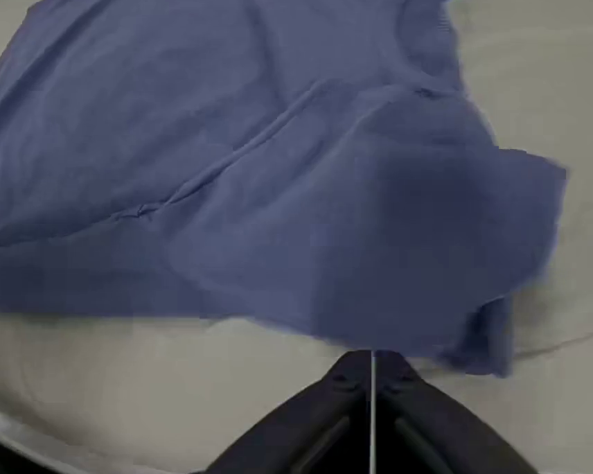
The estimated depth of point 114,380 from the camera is 0.243 meters.
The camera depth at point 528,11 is 0.245 meters.
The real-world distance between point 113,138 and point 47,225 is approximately 0.094 meters.
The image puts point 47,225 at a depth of 0.302 meters.
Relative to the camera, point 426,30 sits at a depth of 0.265 meters.
